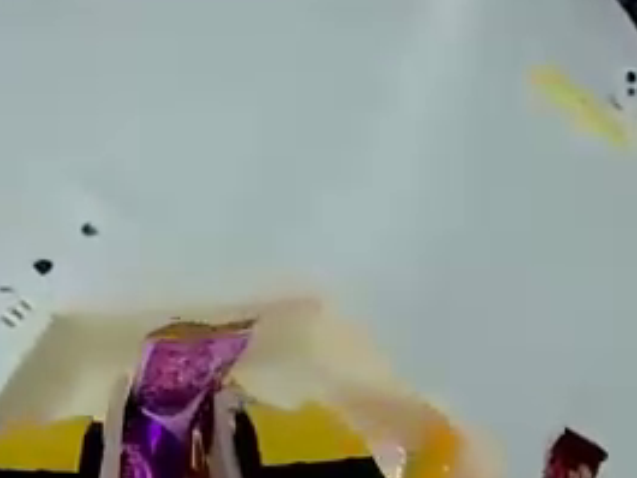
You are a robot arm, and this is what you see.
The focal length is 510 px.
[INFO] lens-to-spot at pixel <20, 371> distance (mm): 160
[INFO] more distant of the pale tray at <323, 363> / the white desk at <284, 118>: white desk
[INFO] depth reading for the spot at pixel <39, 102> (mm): 307
